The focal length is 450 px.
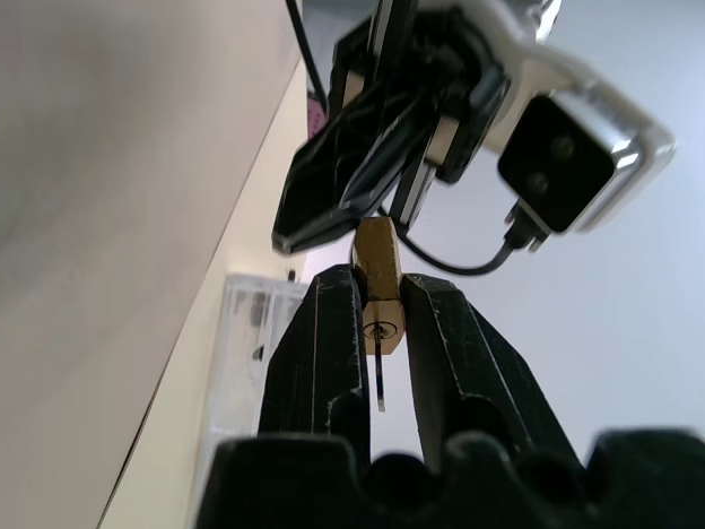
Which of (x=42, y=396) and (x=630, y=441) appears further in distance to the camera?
(x=42, y=396)

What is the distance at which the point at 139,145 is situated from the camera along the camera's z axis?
0.832 ft

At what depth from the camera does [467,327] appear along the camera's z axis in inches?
2.92

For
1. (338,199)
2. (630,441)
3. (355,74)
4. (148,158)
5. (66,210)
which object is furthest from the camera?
(148,158)

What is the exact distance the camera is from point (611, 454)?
2.16 inches

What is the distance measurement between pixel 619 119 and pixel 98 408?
0.29 m

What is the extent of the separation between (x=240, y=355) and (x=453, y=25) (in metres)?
0.37

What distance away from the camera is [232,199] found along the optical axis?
42.9 centimetres

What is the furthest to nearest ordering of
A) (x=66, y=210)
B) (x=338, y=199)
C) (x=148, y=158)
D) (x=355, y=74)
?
(x=148, y=158) > (x=66, y=210) > (x=355, y=74) > (x=338, y=199)

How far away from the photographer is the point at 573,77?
15.2 centimetres

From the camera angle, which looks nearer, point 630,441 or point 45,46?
point 630,441

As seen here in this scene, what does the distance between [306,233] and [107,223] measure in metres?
0.17

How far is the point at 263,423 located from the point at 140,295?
25.0 cm

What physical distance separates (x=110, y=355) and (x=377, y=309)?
0.726ft

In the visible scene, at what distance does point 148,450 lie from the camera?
329 mm

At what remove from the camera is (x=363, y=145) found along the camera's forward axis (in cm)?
13.0

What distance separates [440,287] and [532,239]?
113 millimetres

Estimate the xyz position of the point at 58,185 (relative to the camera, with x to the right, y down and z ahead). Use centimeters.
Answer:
(-13.3, -3.6, 19.6)

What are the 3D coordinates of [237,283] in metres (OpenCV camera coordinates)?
(-0.115, 0.019, 0.445)

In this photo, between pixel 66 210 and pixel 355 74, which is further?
pixel 66 210

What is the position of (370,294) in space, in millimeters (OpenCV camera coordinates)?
(4, 7, 102)

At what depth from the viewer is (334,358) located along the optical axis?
6.7 cm

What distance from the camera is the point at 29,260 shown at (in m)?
0.19
